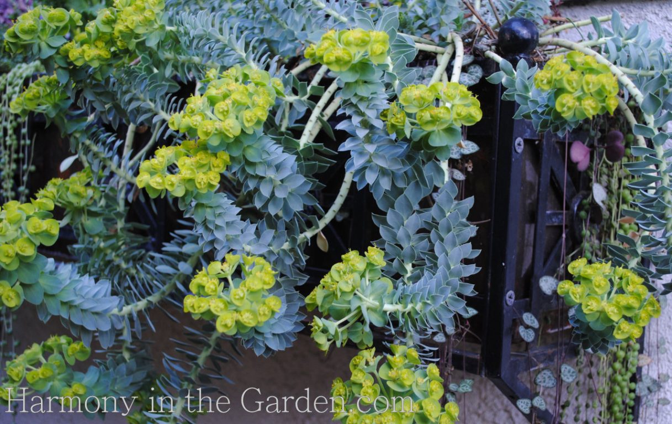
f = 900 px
The camera is separated from the chartreuse flower cluster at pixel <228, 108> by 59 centimeters.
As far as I can tell, the curved stem at pixel <155, 295> is 73 centimeters from the camera.
The z-distance from the camera to the pale green stem at pixel <329, 212> is 67 centimeters.
The z-distance from the camera to the point at <54, 31> is 71 centimeters.
The difference in camera distance, the point at <152, 98> minus the point at <416, 174>, is 10 centimeters.
